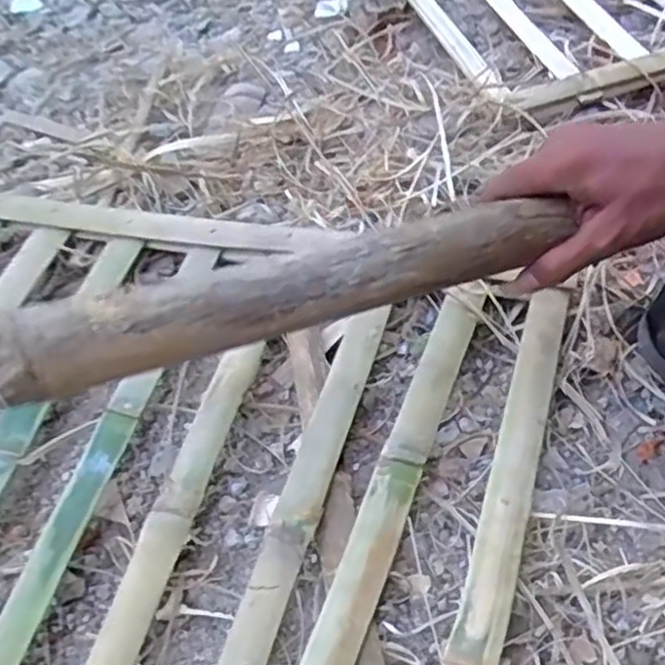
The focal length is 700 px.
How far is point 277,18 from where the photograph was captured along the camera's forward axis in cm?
88.4

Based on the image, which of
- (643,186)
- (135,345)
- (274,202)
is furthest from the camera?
(274,202)

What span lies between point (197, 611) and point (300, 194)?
365mm

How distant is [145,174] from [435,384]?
1.101 ft

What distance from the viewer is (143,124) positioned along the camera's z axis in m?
0.735

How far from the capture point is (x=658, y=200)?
38.2 centimetres

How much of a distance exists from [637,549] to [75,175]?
58.3 cm

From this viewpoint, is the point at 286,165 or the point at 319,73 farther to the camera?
the point at 319,73

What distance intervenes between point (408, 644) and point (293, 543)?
9.0cm

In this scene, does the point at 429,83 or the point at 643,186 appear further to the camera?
the point at 429,83

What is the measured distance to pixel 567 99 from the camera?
66.9 cm

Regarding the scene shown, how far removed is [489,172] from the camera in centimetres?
63.0

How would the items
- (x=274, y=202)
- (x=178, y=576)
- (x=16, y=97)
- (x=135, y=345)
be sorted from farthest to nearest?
1. (x=16, y=97)
2. (x=274, y=202)
3. (x=178, y=576)
4. (x=135, y=345)

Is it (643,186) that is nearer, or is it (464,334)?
(643,186)

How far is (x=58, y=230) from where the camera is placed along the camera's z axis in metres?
0.614

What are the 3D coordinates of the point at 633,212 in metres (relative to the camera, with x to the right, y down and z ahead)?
(0.167, -0.067, 0.384)

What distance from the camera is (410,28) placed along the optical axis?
2.698ft

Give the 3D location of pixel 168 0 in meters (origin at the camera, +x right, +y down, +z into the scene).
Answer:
(-0.195, -0.400, 0.945)

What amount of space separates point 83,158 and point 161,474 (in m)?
0.358

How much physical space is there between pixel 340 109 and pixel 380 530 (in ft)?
1.505

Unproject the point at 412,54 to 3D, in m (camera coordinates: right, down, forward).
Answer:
(0.091, -0.299, 0.801)

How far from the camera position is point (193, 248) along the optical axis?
1.940ft

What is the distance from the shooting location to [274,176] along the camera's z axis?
2.209 ft
